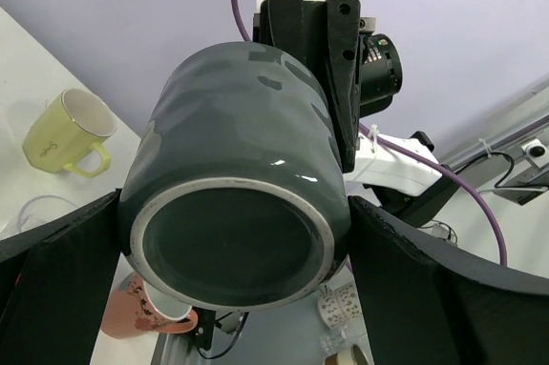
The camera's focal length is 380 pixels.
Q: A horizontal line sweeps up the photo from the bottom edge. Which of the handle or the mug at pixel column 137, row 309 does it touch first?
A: the mug
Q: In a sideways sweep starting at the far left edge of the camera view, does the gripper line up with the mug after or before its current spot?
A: before
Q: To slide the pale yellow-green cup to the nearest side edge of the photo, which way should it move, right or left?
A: left
